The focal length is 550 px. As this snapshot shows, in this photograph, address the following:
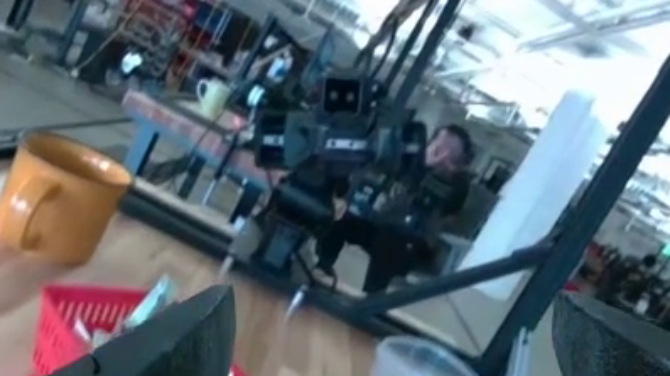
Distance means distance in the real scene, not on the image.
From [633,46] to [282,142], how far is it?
469.5 centimetres

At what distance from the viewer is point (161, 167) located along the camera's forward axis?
6.706 ft

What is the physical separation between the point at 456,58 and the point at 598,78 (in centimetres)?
114.4

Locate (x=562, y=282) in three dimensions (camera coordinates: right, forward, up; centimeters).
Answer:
(33.4, 78.1, -13.9)

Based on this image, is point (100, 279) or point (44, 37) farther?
point (44, 37)

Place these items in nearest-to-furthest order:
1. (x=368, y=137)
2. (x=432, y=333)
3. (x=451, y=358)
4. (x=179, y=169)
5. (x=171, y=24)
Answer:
(x=368, y=137) < (x=451, y=358) < (x=432, y=333) < (x=179, y=169) < (x=171, y=24)

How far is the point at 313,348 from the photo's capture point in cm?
63.6

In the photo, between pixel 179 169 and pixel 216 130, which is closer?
pixel 216 130

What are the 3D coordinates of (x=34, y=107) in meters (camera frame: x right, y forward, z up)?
(-2.061, 3.850, 0.550)

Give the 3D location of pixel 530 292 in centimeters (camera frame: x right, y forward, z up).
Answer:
(28.9, 78.8, -15.5)

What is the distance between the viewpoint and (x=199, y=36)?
445.9cm

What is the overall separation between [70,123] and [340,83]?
3.751m

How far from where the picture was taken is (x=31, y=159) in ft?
1.639

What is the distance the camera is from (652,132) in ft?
2.415

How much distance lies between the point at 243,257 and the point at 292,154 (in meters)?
0.246

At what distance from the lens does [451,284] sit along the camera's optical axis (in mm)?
788

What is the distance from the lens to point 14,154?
2.345ft

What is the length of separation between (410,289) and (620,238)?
3863 millimetres

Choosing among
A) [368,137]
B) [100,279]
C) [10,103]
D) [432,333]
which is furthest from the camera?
[10,103]

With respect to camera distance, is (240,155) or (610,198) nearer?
(610,198)

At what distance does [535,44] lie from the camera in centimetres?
453.1

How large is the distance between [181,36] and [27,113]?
4.427 ft

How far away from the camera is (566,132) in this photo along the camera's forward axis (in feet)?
12.027
